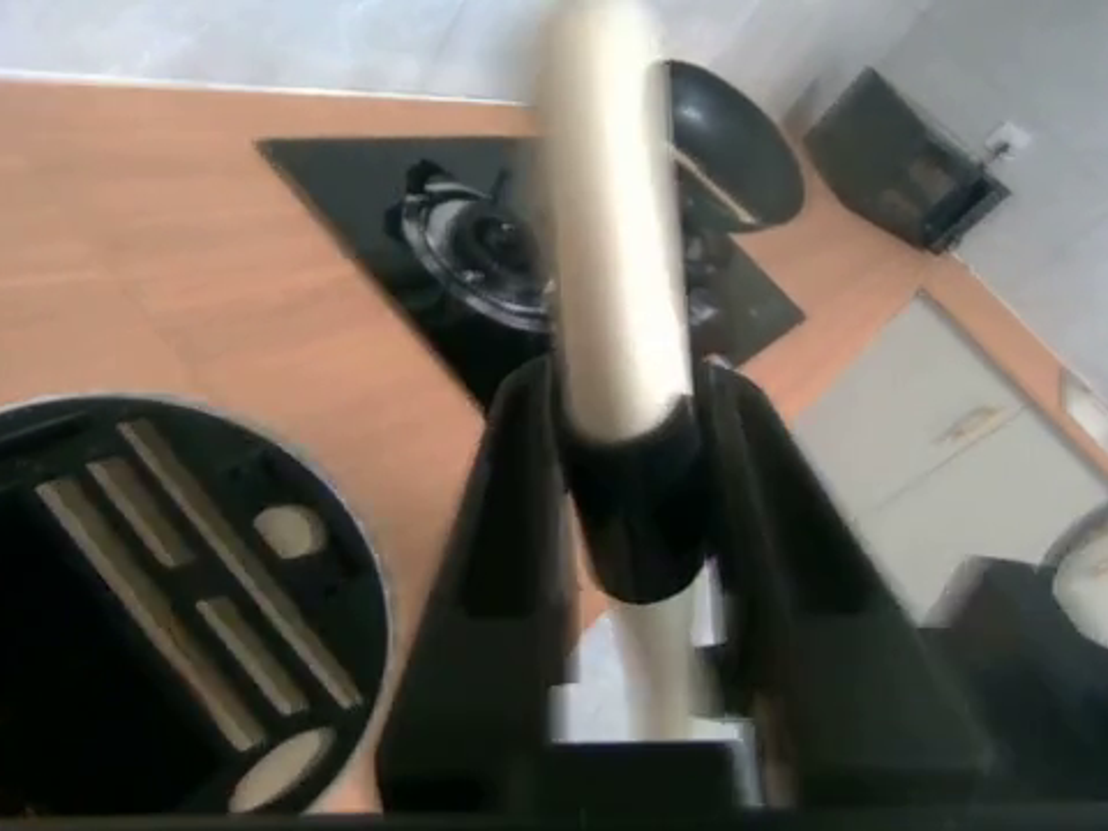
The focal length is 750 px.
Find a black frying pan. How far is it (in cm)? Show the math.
Pixel: (739, 162)
Edges: (676, 151), (781, 135)
Apparent span = √((781 - 676)² + (151 - 135)²) = 106 px
Actual span ≈ 15.4 cm
Distance from the camera = focal length × actual span / apparent span = 750 × 15.4 / 106 = 109.0 cm
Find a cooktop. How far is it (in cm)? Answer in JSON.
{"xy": [421, 199], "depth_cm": 75.5}
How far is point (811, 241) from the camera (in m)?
1.359
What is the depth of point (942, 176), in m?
1.600
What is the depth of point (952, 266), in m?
1.851
